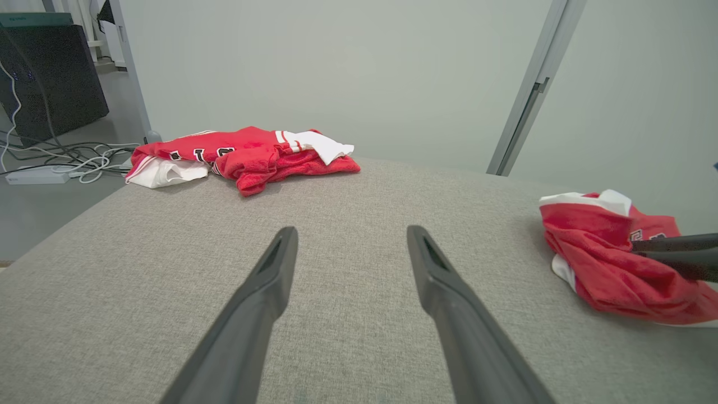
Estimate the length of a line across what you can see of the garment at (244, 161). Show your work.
Real span ~ 32.3 cm
Endpoints: (129, 172), (351, 152)
Apparent span = sqrt((351 - 129)**2 + (172 - 152)**2) = 223 px
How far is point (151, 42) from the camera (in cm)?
66.0
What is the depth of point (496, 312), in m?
0.214
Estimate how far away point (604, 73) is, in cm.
60.0
